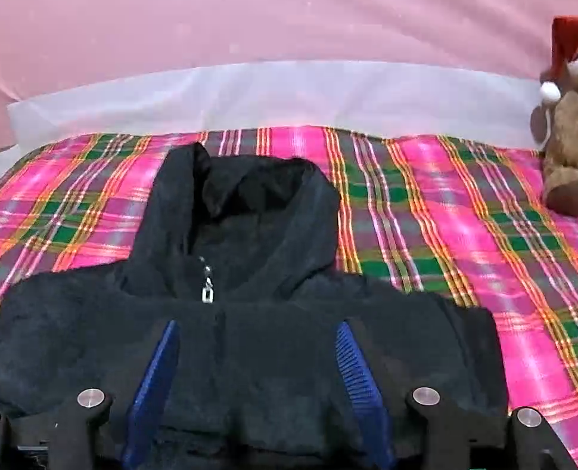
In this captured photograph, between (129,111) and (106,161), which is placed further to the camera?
(129,111)

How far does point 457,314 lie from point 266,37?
2.082ft

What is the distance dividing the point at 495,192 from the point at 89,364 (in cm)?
70.4

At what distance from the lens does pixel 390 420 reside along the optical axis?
0.073 metres

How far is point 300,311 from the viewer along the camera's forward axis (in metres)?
0.310

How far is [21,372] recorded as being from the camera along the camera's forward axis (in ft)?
0.880

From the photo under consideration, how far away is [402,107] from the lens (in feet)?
2.473

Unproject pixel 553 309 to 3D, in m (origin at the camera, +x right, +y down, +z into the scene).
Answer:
(0.365, 0.100, 0.401)

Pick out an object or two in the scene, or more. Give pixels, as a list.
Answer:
- black hooded jacket (246, 347)

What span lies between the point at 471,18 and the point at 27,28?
3.434 ft

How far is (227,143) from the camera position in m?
0.747

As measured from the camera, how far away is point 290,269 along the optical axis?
39.6 centimetres

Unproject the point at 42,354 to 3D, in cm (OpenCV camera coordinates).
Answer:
(-24.1, 12.0, 28.9)

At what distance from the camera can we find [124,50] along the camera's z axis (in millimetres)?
697

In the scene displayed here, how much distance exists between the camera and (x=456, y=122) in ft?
2.502

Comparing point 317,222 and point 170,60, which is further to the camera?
point 170,60

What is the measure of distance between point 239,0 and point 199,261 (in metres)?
0.561

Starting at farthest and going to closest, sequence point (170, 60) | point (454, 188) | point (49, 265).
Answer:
1. point (170, 60)
2. point (454, 188)
3. point (49, 265)
